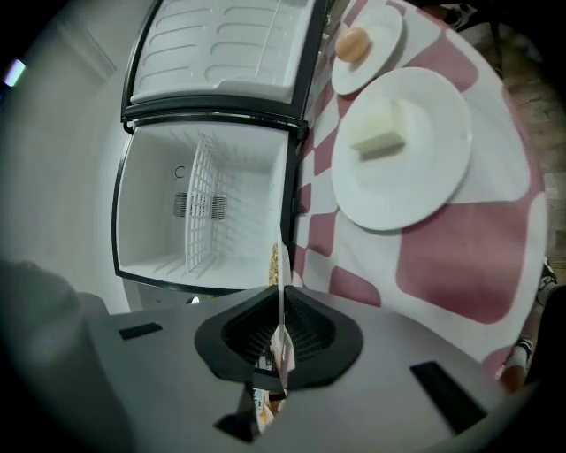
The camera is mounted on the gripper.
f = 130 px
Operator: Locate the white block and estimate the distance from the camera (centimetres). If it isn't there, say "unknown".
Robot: 378,139, 9.0 centimetres
